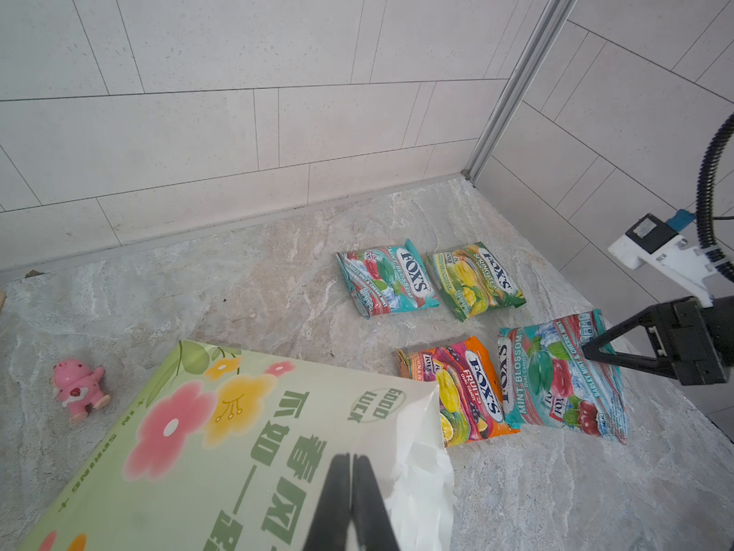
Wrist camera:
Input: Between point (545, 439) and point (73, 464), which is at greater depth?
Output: point (545, 439)
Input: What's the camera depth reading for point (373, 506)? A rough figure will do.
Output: roughly 65 mm
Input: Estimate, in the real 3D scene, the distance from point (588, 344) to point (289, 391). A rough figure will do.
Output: roughly 347 mm
